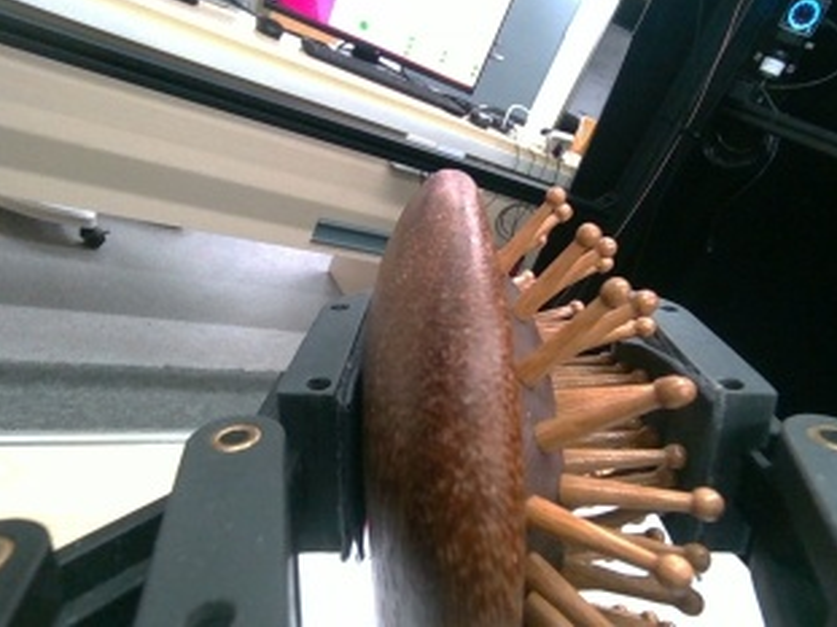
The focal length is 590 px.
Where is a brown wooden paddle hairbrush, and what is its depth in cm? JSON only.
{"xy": [469, 431], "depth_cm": 6.7}
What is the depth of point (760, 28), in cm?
118.1
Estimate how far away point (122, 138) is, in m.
1.128
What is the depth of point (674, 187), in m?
1.337
